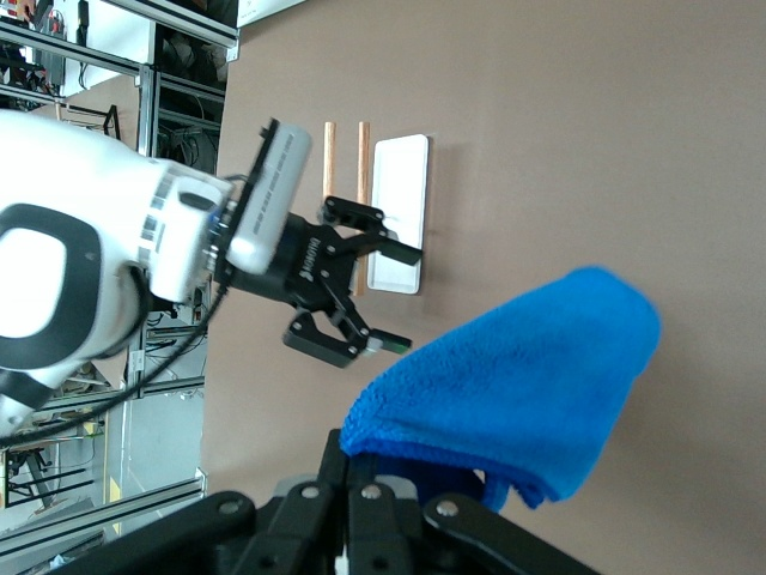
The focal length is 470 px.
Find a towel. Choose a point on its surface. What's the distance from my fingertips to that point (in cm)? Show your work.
Where the fingertips would meet: pixel (355, 458), depth ~ 16.4 cm
Towel: pixel (515, 398), depth ~ 16.8 cm
Forward = object depth - fingertip depth = 16.8 - 16.4 = 0.4 cm
Right of the fingertips ~ 5.8 cm
Down from the fingertips ~ -2.0 cm
Distance = sqrt(forward**2 + right**2 + down**2) = sqrt(0.4**2 + 5.8**2 + (-2.0)**2) = 6.1 cm
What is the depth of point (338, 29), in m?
0.833
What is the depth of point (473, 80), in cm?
63.7
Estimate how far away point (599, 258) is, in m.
0.526
